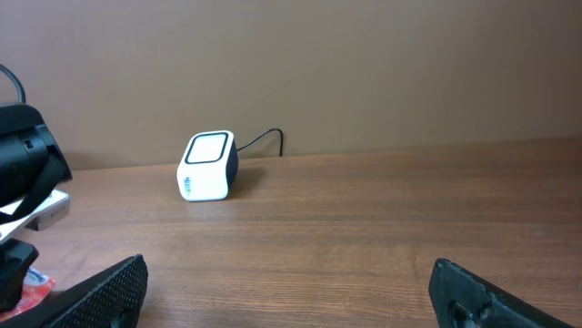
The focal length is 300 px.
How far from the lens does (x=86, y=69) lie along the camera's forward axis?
0.63m

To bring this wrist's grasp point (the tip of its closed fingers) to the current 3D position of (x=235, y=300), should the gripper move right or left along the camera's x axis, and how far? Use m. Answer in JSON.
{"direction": "left", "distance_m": 0.057}

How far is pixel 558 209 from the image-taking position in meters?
0.38

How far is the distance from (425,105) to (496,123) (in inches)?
5.52

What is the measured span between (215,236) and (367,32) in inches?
16.78

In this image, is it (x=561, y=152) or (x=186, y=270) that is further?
(x=561, y=152)

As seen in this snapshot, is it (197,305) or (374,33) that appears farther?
(374,33)

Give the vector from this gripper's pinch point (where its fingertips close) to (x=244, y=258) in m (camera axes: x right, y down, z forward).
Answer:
(-0.056, 0.086, 0.278)

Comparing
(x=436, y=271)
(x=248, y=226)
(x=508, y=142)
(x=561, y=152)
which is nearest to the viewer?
(x=436, y=271)

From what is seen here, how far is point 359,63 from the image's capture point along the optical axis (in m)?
0.55

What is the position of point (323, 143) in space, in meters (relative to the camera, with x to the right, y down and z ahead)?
(0.074, -0.041, 0.628)

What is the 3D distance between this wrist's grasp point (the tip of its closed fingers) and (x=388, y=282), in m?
0.26

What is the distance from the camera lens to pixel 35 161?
20.9cm

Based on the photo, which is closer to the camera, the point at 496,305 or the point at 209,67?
the point at 496,305

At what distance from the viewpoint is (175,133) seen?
67.1cm

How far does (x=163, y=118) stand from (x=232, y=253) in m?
0.41

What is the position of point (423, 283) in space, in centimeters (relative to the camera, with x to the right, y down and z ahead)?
(13.9, 12.4, 30.2)

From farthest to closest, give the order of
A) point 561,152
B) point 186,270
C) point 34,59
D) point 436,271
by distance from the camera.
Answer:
point 34,59 > point 561,152 > point 186,270 > point 436,271

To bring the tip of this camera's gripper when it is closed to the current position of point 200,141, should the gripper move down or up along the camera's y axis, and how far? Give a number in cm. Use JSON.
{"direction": "up", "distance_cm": 7.5}

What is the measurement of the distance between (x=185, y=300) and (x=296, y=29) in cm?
46.4

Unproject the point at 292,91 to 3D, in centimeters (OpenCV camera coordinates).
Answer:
(0.8, -14.2, 58.7)

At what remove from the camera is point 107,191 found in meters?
0.61

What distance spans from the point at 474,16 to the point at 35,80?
90.4 centimetres

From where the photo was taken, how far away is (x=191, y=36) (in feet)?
1.86

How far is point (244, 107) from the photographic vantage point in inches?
24.29

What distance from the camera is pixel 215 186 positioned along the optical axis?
0.50 metres

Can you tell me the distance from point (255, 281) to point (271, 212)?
13.5 centimetres
